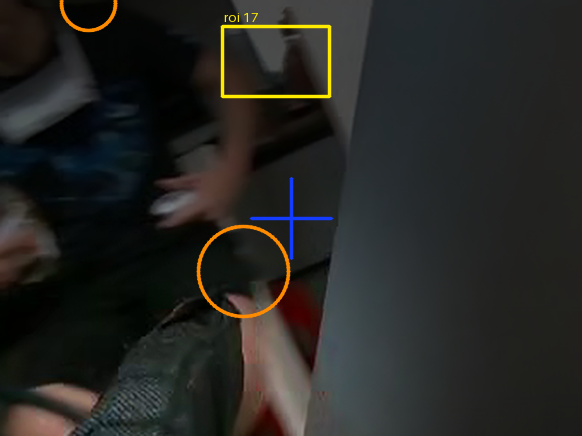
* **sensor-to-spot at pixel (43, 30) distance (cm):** 105.4
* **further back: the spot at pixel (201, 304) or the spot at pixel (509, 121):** spot at pixel (201, 304)
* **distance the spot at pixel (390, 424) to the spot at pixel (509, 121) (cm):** 3.4
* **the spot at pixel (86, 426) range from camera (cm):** 7.2
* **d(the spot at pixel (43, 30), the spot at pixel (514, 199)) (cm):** 109.6
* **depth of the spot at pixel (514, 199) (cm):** 6.3
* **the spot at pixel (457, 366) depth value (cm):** 6.8
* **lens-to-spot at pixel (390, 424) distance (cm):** 7.3
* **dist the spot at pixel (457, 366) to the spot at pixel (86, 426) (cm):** 3.8
